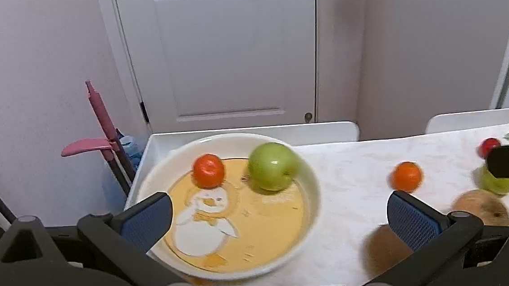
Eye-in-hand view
**Question:** If columns are counted from the image's right edge, is the tan apple at [483, 207]'s column number minus the green apple at [273, 172]'s positive or negative?
A) positive B) negative
**Answer:** B

**Question:** If you're looking at the small tangerine at [209, 170] in the image and want to look at the tan apple at [483, 207] next, which way do you shift your gaze, right or left?
A) right B) left
**Answer:** A

